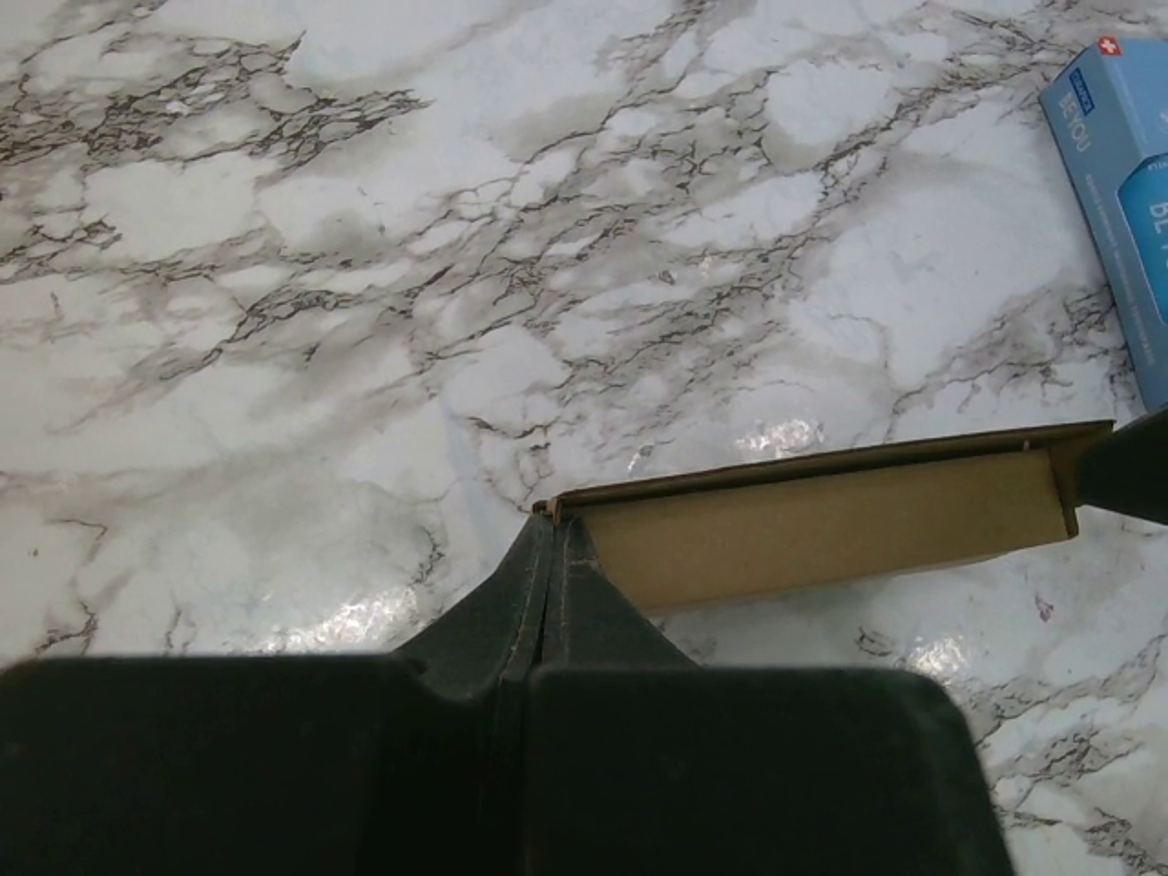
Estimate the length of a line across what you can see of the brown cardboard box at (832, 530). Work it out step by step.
True size ≈ 2.8 cm
Opposite edges: (822, 455), (840, 580)
Size in the image = √((840 - 822)² + (580 - 455)²) = 126 px
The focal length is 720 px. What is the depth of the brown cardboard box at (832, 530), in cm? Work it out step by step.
Depth = focal length · true size / size in the image = 720 · 2.8 / 126 = 16.0 cm
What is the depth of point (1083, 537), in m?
0.266
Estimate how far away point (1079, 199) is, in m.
0.314
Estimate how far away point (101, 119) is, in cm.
25.9
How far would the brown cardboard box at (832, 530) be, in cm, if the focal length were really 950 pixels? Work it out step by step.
Depth = focal length · true size / size in the image = 950 · 2.8 / 126 = 21.1 cm
